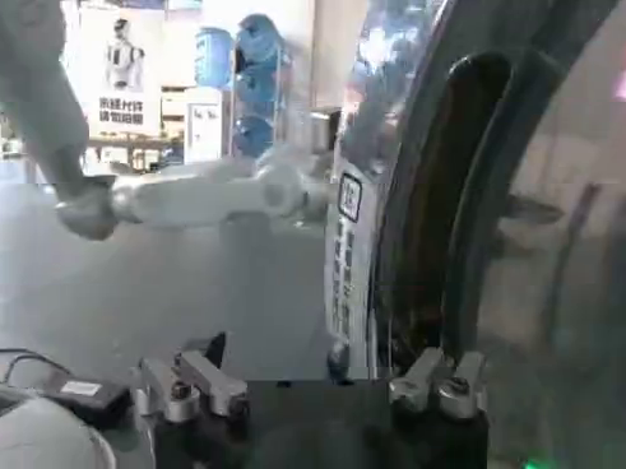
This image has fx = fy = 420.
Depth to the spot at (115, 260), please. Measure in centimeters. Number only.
172

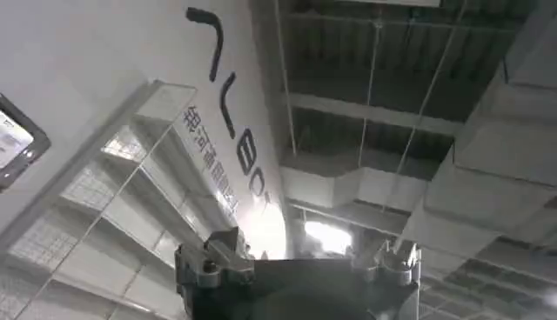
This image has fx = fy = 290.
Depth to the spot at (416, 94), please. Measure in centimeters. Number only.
379

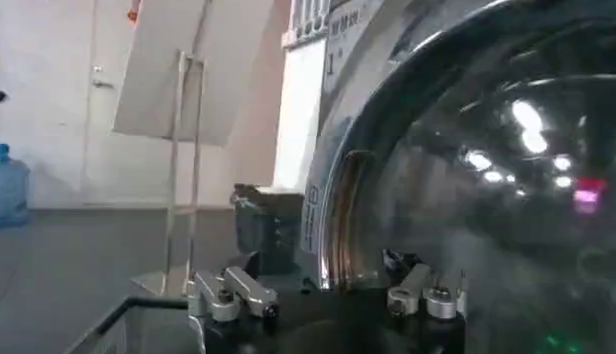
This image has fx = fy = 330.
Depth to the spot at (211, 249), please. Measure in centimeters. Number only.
212

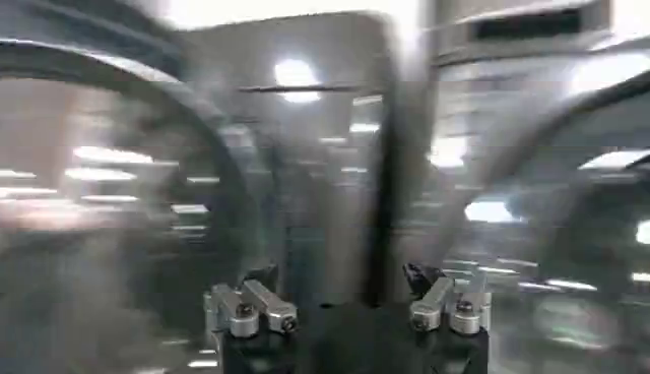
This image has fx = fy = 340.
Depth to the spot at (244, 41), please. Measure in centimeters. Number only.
63

